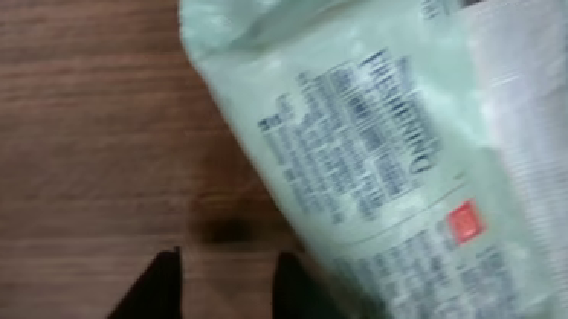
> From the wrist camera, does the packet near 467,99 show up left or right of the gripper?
I'm going with right.
